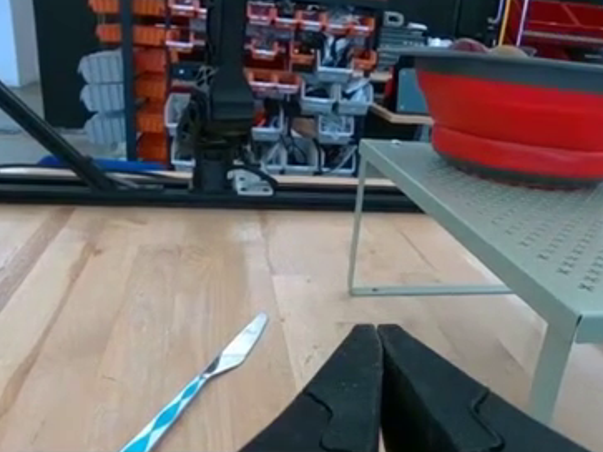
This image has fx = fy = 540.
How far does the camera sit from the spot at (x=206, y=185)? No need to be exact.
0.8 metres
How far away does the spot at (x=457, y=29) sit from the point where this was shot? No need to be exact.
5.2 metres
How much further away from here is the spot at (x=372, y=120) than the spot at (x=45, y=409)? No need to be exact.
2.3 metres
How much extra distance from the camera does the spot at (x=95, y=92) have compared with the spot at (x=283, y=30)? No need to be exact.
0.5 metres
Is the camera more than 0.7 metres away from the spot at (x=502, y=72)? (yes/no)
no
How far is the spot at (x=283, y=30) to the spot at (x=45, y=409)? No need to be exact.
2.3 metres
